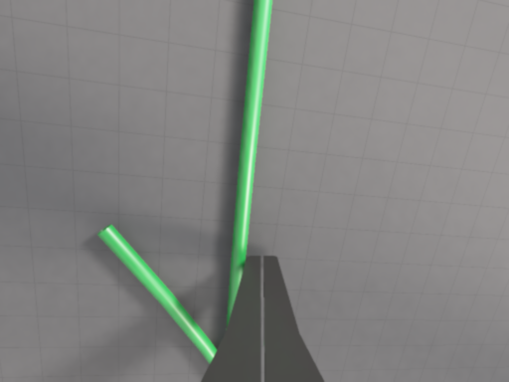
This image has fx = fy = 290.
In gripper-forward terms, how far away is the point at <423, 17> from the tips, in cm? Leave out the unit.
1.8
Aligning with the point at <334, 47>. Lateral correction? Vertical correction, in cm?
right 2.4 / up 7.6
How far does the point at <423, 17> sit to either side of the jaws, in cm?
right 5.4
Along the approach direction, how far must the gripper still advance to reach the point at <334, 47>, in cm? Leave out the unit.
1.2
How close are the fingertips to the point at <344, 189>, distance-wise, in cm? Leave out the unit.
4.2
